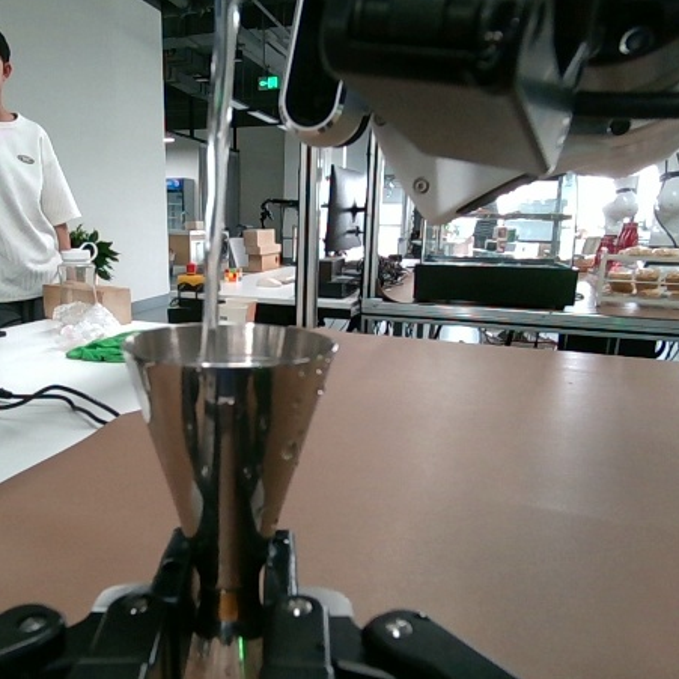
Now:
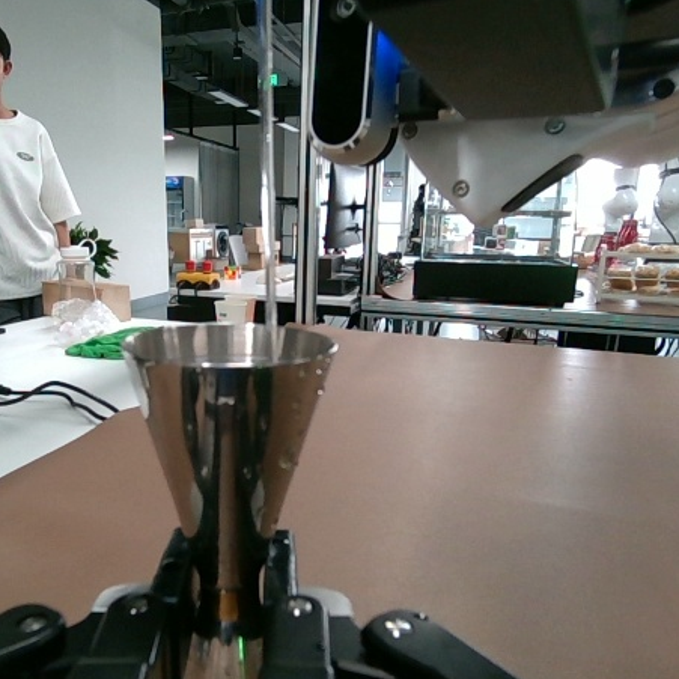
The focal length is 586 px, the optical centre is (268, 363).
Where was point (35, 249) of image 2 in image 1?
[36, 251]
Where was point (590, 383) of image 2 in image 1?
[591, 387]
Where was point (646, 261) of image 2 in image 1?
[646, 264]
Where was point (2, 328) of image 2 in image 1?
[3, 331]
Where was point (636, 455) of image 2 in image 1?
[636, 459]
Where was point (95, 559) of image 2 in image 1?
[96, 564]
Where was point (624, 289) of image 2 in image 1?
[624, 292]
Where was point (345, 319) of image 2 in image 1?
[345, 322]
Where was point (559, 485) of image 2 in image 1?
[559, 489]
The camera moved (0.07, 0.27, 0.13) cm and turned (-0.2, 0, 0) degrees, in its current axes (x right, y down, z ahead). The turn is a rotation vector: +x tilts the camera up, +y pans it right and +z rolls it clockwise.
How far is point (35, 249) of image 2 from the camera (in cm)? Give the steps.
In image 1: (36, 251)
Lens distortion: small
Corrected for the turn = (36, 251) rotated by (0.2, 0, 0) degrees = (36, 249)
Parallax in x = 36 - 35 = 1 px, too small to triangulate
Estimated depth ≈ 204.1 cm
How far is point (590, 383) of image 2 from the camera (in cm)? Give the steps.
In image 1: (591, 387)
Lens distortion: small
Corrected for the turn = (591, 387) rotated by (0.2, 0, 0) degrees = (591, 385)
Parallax in y = 385 - 383 = 2 px, too small to triangulate
Estimated depth ≈ 94.0 cm
